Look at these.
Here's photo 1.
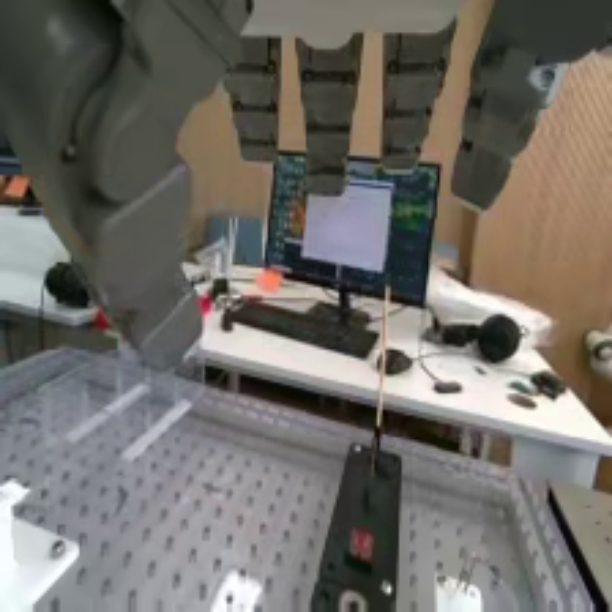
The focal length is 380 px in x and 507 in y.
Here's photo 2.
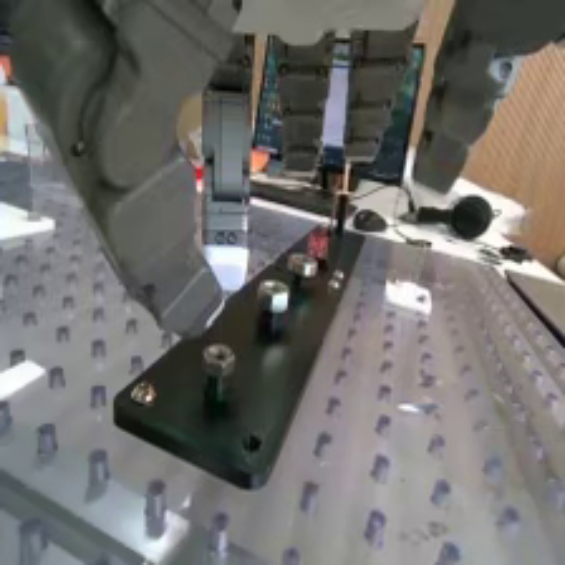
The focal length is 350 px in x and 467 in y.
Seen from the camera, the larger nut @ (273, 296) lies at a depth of 0.2 m.
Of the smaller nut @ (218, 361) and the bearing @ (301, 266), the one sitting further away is the bearing.
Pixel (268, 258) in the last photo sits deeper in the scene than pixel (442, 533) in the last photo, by 0.2 m.
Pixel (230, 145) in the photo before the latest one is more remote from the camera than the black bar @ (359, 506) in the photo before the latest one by 2.7 m.
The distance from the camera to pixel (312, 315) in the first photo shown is 1.2 m.
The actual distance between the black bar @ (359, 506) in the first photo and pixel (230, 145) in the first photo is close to 3.0 m.
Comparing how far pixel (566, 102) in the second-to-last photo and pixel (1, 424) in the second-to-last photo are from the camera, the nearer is pixel (1, 424) in the second-to-last photo.
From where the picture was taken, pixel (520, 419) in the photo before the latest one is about 0.8 m away.
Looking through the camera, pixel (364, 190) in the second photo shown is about 1.3 m away.
